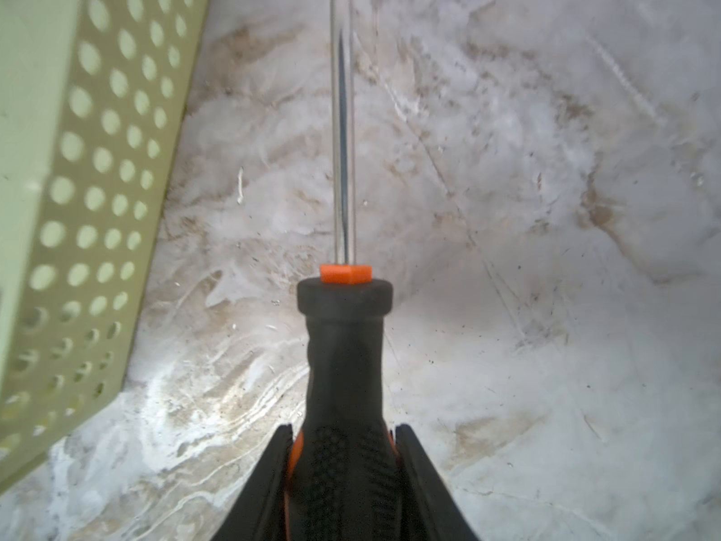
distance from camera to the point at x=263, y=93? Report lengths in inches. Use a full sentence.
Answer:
The distance between the camera and the point at x=263, y=93 comes out to 7 inches.
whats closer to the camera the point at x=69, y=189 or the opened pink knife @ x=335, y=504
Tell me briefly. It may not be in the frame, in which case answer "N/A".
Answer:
N/A
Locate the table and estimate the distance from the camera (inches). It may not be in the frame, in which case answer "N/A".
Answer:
x=526, y=233, 7 inches
